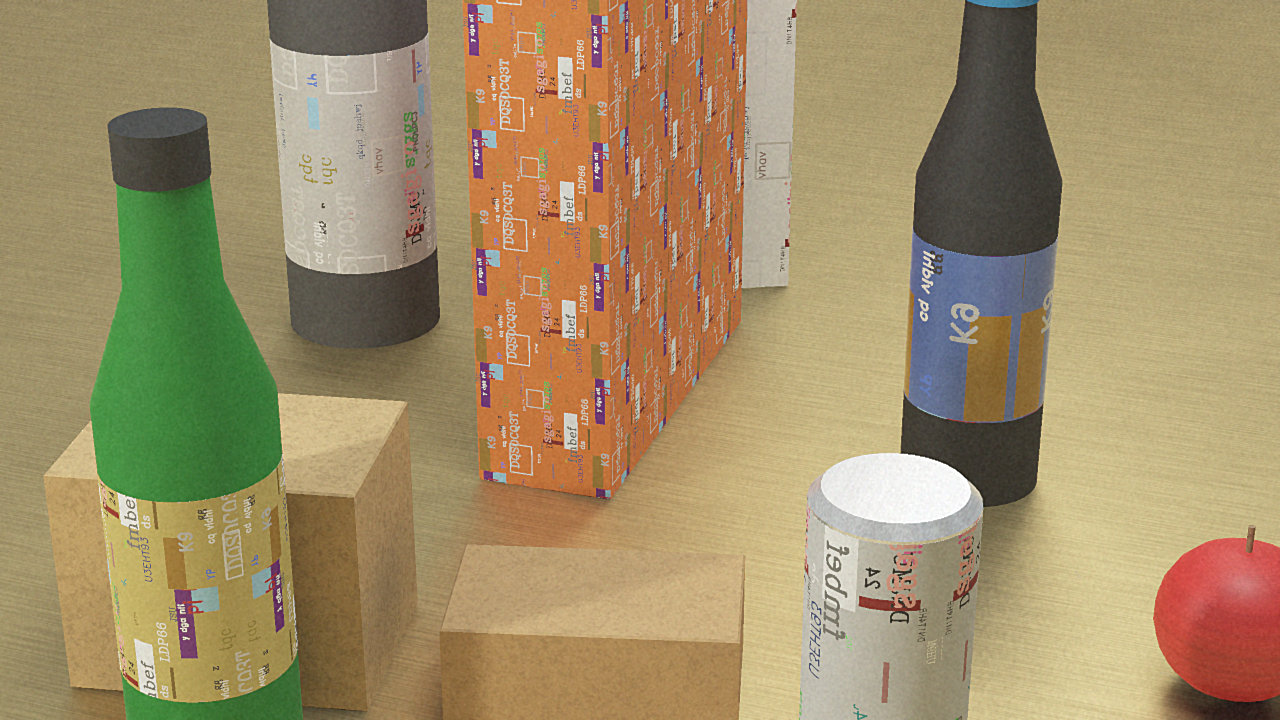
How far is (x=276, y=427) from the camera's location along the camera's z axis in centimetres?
70.2

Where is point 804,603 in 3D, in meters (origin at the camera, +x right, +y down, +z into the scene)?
(0.051, 0.075, 0.666)

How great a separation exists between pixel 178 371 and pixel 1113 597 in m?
0.388

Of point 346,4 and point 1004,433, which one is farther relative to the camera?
point 346,4

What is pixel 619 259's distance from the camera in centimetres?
89.3

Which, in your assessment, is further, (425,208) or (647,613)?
(425,208)

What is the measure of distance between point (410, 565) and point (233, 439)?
6.46 inches

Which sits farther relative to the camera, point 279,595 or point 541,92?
point 541,92

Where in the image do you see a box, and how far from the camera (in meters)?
(593, 635), 0.753 meters

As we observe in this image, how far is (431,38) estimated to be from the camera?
1570 mm

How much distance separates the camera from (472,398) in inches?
40.11

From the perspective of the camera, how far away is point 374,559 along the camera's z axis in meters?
0.776

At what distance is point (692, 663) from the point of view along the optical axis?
29.69 inches

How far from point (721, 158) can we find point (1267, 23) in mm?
739

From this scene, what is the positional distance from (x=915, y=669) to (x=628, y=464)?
312 mm

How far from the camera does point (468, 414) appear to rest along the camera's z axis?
100.3 centimetres

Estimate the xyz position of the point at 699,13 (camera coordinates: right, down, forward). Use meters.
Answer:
(0.026, -0.154, 0.956)

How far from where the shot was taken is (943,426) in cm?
91.0
